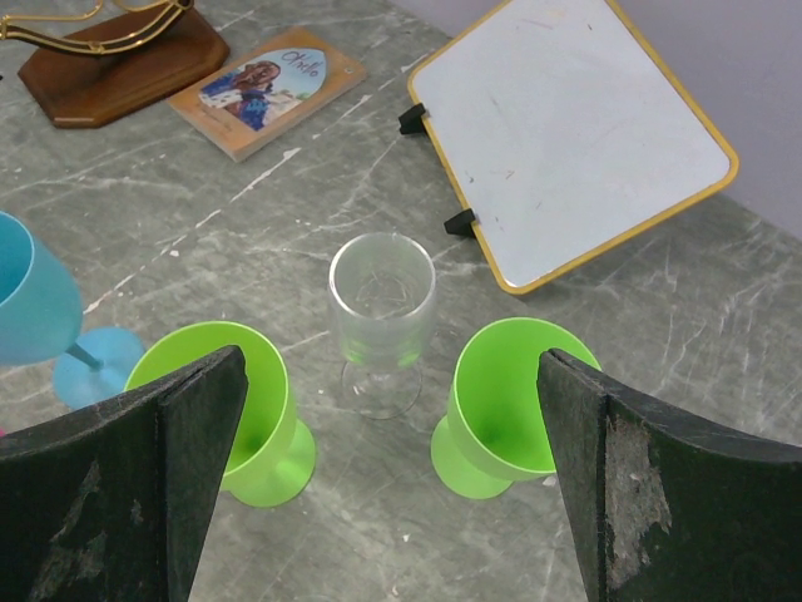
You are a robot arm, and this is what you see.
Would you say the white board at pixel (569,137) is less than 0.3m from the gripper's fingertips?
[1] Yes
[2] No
2
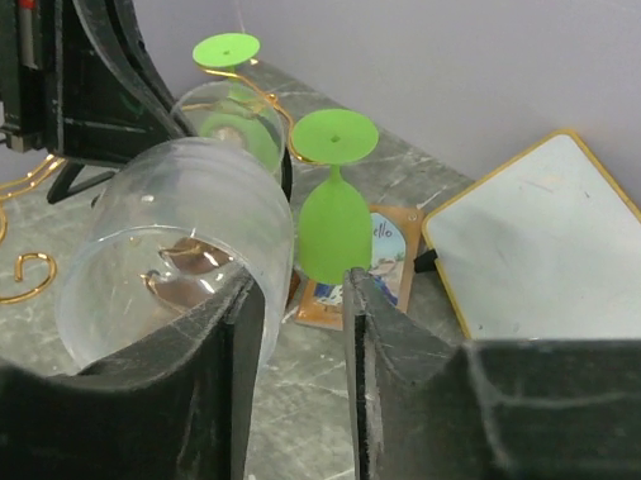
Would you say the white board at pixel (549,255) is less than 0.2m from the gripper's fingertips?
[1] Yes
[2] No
2
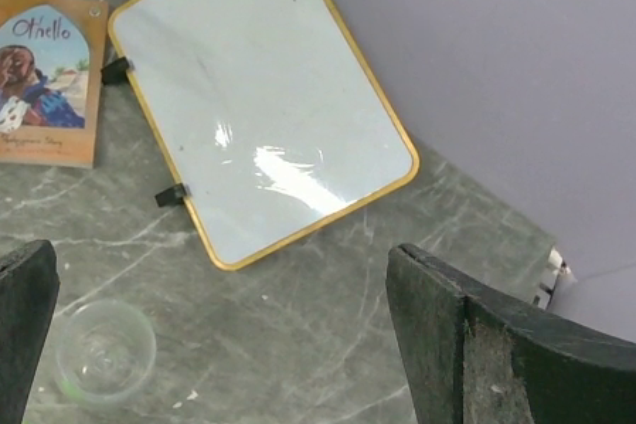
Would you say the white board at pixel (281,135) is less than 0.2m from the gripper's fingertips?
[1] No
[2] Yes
1
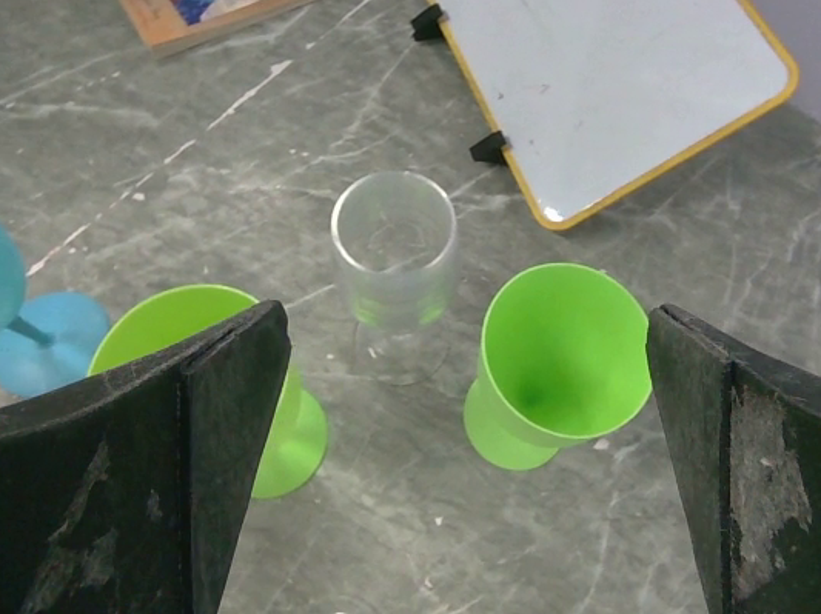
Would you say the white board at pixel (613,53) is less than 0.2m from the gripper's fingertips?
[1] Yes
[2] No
2
